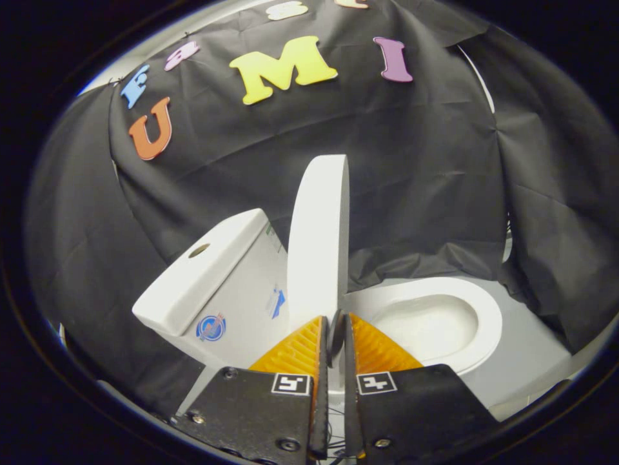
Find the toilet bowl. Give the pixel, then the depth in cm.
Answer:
[485, 310], 30.7 cm

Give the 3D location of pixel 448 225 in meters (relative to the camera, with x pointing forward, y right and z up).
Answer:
(0.876, 0.693, 0.042)

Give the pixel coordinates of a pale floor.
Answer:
(530,361)

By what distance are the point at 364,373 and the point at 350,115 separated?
909 mm

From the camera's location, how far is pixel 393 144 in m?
0.780

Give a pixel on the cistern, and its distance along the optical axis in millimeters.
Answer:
(202, 278), 254 millimeters

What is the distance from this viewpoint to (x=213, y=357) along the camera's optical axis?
0.214 metres

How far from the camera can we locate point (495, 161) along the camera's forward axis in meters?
0.559

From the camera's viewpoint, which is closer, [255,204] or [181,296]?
[181,296]

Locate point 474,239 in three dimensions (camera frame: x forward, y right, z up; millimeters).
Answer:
(808, 832, -41)

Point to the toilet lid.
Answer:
[318,232]

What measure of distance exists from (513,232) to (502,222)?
83 mm

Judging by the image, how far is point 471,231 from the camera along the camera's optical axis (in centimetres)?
80.9

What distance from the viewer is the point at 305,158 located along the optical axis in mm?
829

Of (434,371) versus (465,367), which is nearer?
(434,371)

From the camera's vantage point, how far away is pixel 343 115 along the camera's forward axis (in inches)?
28.25

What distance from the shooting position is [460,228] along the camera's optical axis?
84.1 cm

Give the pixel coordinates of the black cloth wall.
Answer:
[434, 161]

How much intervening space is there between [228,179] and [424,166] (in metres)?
0.900

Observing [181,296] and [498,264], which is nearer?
[181,296]

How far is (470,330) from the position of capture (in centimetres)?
31.2

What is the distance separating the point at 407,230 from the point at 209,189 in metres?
1.016
